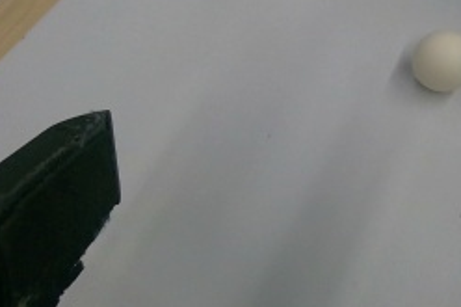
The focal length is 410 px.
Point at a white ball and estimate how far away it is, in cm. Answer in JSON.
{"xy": [445, 60], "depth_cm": 25.1}
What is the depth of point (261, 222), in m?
0.250
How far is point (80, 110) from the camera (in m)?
0.312
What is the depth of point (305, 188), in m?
0.258
